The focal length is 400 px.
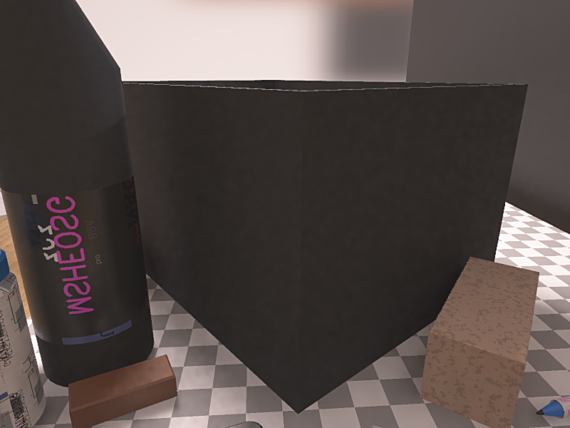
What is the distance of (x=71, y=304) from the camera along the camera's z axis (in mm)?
286

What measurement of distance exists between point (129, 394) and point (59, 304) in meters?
0.08

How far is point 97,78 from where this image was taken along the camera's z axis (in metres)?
0.26

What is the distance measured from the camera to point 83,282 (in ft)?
0.93

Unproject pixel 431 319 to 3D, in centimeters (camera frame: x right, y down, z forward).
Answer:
(14.2, 10.3, 39.0)

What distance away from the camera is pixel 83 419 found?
0.27 metres

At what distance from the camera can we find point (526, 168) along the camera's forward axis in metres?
0.78

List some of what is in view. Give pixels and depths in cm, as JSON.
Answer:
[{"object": "box", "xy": [482, 342], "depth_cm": 26.8}, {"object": "block", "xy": [121, 391], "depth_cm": 27.9}]

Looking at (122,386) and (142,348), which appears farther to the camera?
(142,348)

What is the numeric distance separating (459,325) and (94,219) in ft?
0.88

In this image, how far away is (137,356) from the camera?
329mm

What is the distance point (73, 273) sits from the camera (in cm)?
27.9

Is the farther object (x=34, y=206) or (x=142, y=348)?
(x=142, y=348)

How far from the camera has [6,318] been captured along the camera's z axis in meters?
0.24

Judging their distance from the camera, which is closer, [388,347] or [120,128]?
[120,128]

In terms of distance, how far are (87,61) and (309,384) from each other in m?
0.26

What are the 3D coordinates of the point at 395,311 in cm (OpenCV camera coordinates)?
(9.4, 8.2, 34.0)

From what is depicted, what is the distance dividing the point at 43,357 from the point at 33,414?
2.02 inches
